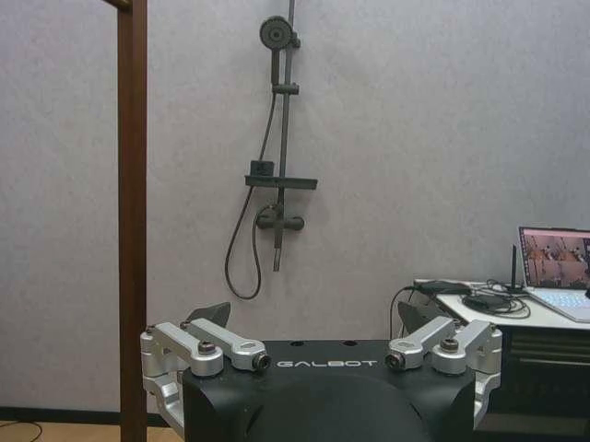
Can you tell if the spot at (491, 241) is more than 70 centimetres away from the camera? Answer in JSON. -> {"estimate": true}
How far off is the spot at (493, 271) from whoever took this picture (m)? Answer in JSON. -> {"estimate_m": 1.572}
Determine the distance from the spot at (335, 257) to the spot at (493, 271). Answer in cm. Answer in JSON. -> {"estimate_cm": 69.3}
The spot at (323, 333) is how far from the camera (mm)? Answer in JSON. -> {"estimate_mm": 1605}
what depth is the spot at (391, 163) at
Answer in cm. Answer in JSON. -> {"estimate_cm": 152.8}
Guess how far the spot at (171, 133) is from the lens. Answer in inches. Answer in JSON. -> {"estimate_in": 59.8}
